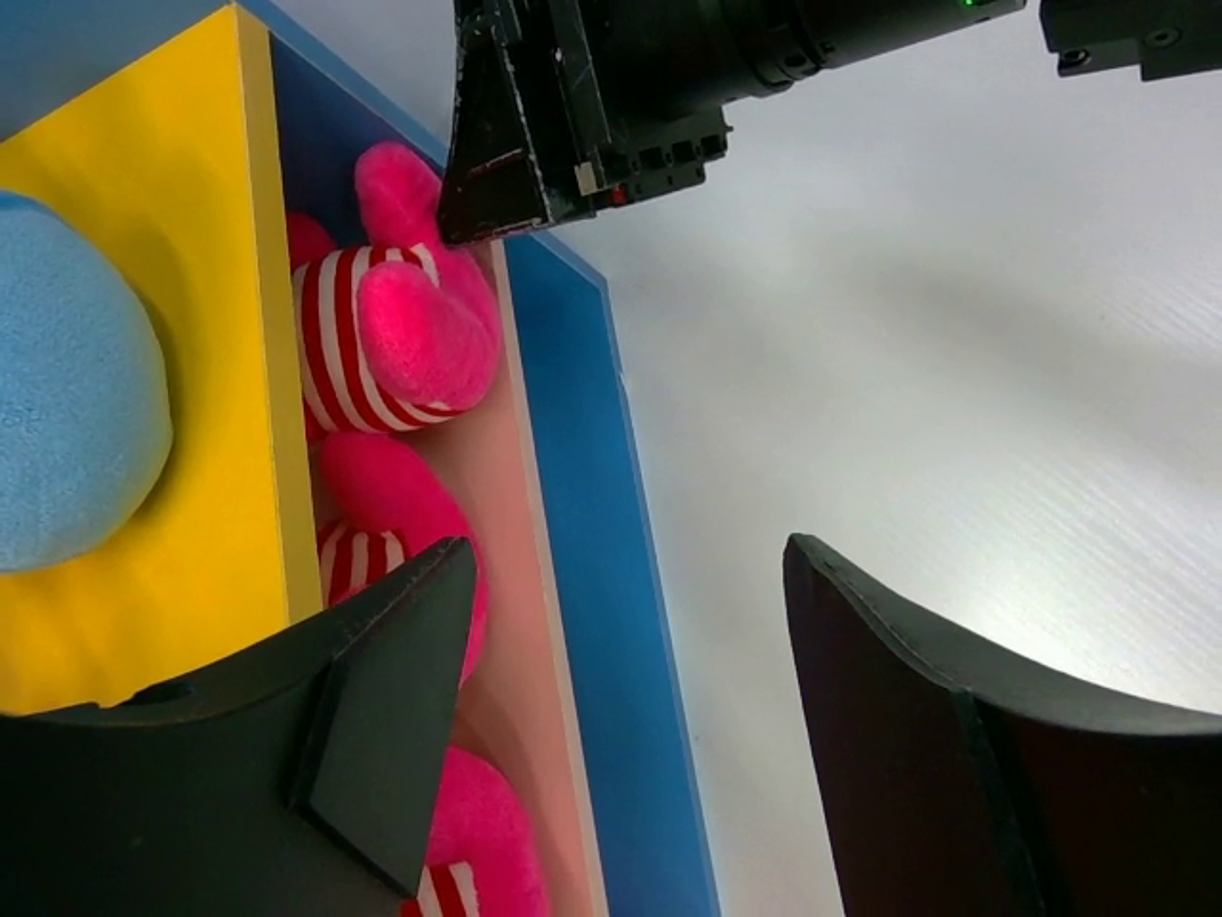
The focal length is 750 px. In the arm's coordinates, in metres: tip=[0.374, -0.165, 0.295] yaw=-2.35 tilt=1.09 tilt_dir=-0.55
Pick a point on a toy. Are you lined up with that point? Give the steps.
Toy: at (86, 434)
Spot straight below the gripper: (833, 577)
Error right in the picture ≈ -0.119 m
Error up in the picture ≈ 0.028 m
Picture right, in the arm's axes = (cos(yaw), sin(yaw)) = (cos(-2.35), sin(-2.35)) = (-0.703, -0.711)
Picture up, in the arm's axes = (-sin(yaw), cos(yaw)) = (0.711, -0.703)
Move = error right × picture right + error up × picture up = -0.119 × (-0.703, -0.711) + 0.028 × (0.711, -0.703) = (0.104, 0.065) m
New position = tip + move = (0.374, -0.165) + (0.104, 0.065) = (0.478, -0.100) m
Length of the move = √(0.104² + 0.065²) = 0.123 m
Lined up (within 0.02 m)? 0.123 ≥ 0.02, so no
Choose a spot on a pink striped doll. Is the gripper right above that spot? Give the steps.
Pink striped doll: at (396, 310)
Spot straight below the gripper: (833, 577)
Error right in the picture ≈ -0.106 m
Error up in the picture ≈ 0.086 m
Picture right, in the arm's axes = (cos(yaw), sin(yaw)) = (cos(-2.35), sin(-2.35)) = (-0.703, -0.711)
Picture up, in the arm's axes = (-sin(yaw), cos(yaw)) = (0.711, -0.703)
Move = error right × picture right + error up × picture up = -0.106 × (-0.703, -0.711) + 0.086 × (0.711, -0.703) = (0.136, 0.015) m
New position = tip + move = (0.374, -0.165) + (0.136, 0.015) = (0.510, -0.150) m
Length of the move = √(0.136² + 0.015²) = 0.137 m
Lined up (within 0.02 m)? 0.137 ≥ 0.02, so no
